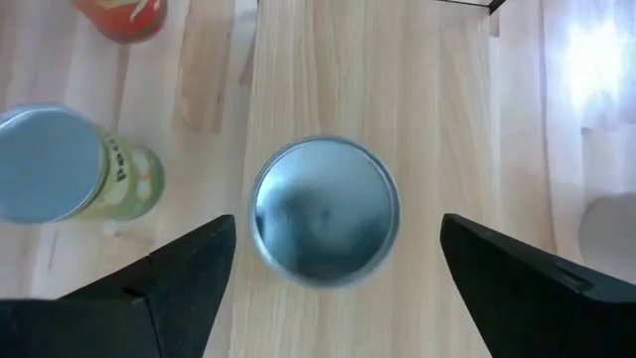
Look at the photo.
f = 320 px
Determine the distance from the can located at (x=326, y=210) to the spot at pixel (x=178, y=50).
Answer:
about 23.0 centimetres
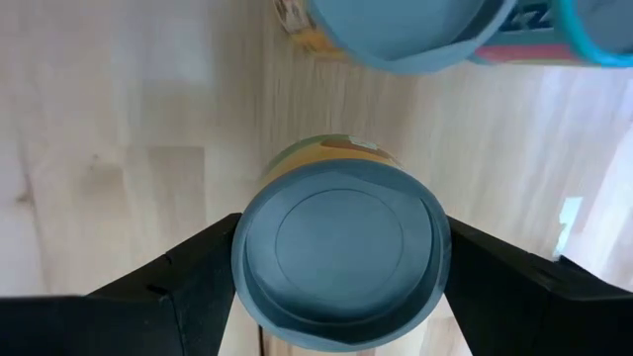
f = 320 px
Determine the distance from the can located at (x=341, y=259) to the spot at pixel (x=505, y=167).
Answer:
about 13.0 centimetres
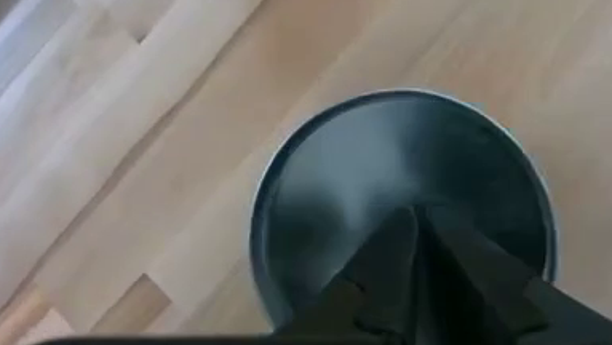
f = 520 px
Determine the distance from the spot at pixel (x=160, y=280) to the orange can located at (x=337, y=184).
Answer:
about 19.6 centimetres
